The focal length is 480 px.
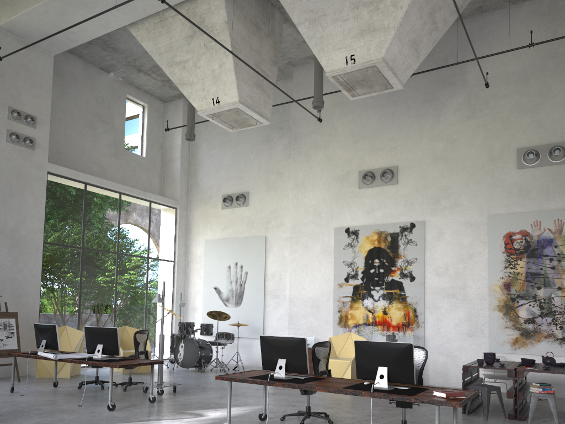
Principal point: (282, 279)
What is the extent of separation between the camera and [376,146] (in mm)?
12304

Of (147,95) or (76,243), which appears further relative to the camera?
(76,243)

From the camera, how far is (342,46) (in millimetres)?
8609

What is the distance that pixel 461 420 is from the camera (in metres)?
7.43

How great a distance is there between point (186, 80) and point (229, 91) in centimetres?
115

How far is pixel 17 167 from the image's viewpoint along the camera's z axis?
11.2m

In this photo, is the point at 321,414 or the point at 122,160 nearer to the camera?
the point at 321,414

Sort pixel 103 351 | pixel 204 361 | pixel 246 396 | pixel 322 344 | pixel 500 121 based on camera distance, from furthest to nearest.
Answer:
pixel 204 361 → pixel 500 121 → pixel 246 396 → pixel 103 351 → pixel 322 344

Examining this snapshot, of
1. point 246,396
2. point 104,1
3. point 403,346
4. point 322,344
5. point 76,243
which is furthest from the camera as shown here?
point 76,243

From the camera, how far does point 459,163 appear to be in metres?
11.2

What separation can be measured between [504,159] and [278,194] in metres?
6.14

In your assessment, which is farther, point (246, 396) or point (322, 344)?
point (246, 396)

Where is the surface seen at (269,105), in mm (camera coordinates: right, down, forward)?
(-288, -3875, 10782)

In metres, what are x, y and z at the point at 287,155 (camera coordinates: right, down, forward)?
(0.15, -3.62, 14.20)

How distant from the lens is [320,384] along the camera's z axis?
591 centimetres

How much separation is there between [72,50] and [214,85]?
5.78 metres

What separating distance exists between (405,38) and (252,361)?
9.38 m

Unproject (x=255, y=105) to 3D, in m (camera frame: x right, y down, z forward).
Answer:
(-0.58, -3.70, 10.30)

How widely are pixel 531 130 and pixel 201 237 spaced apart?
9.73m

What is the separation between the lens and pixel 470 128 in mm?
11122

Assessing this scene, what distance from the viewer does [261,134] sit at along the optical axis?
1476 cm

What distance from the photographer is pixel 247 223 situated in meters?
14.8

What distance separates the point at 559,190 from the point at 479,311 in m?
3.00
